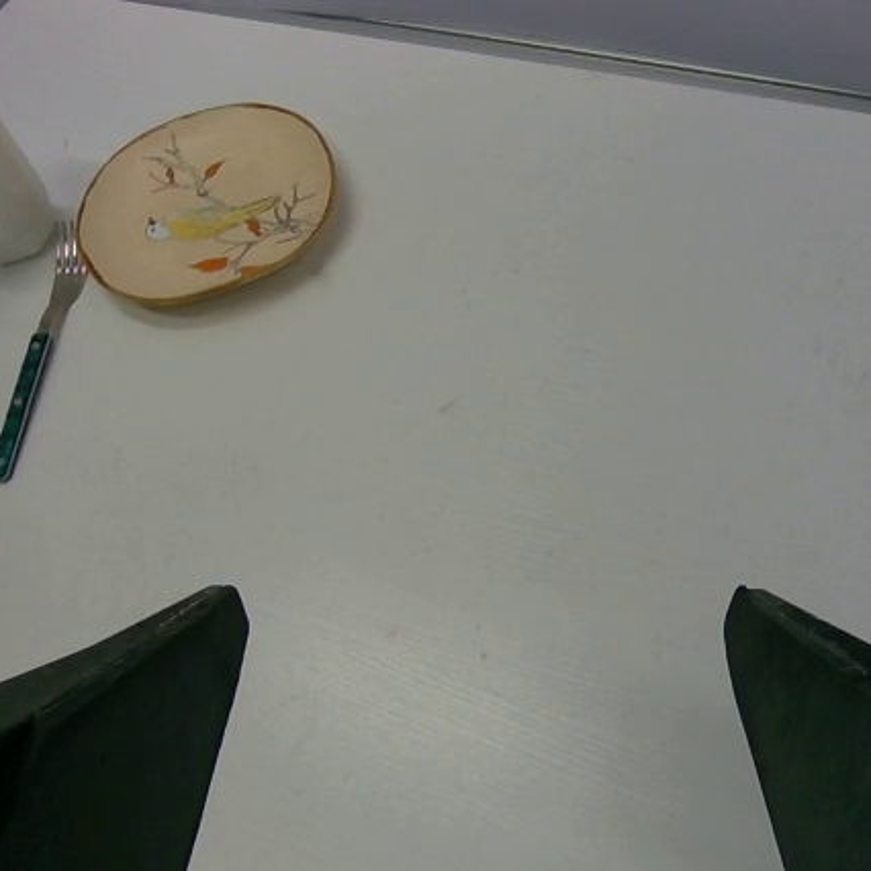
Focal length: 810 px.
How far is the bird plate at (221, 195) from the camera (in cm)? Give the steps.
Actual span: about 19.3 cm
Edge pixels: (85, 251), (330, 153)
Span in pixels = sqrt((330 - 85)^2 + (251 - 153)^2) = 264 px
Distance from the camera = focal length * actual span / span in pixels = 810 * 19.3 / 264 = 59.2 cm
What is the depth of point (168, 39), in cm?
72.8
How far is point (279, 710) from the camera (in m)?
0.430
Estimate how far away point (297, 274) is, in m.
0.574
